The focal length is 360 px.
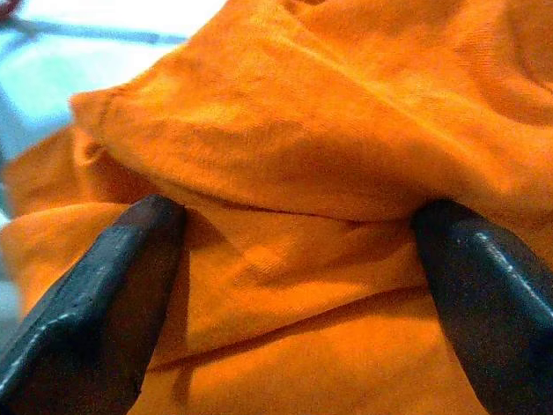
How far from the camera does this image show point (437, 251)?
0.278ft

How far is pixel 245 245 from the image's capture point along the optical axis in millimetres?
90

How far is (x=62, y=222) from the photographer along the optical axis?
0.099 metres

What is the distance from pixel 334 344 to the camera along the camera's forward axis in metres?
0.087

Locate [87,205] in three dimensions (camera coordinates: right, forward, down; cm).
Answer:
(-5.3, 9.9, -0.1)

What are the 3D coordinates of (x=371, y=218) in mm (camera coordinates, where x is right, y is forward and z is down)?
(24, 92, 3)

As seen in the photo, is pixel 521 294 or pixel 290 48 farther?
pixel 290 48

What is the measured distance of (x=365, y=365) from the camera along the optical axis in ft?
0.278

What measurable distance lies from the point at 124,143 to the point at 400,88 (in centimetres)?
7.2

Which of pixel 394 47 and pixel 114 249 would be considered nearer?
pixel 114 249

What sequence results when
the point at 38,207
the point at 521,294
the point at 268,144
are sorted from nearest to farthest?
the point at 521,294 → the point at 268,144 → the point at 38,207

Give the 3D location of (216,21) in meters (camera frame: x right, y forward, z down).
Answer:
(-0.015, 0.090, -0.047)

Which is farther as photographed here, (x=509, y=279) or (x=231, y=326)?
(x=231, y=326)

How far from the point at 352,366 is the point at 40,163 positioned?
4.32 inches

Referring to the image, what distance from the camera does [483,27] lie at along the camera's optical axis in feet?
0.307

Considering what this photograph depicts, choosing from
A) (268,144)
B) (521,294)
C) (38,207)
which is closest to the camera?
(521,294)

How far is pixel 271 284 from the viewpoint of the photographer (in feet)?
0.288

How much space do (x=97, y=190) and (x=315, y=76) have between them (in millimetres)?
70

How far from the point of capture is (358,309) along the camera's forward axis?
3.63 inches

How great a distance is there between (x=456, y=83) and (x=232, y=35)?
0.060m

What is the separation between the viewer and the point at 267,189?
0.087 metres

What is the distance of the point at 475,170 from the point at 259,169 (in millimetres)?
51
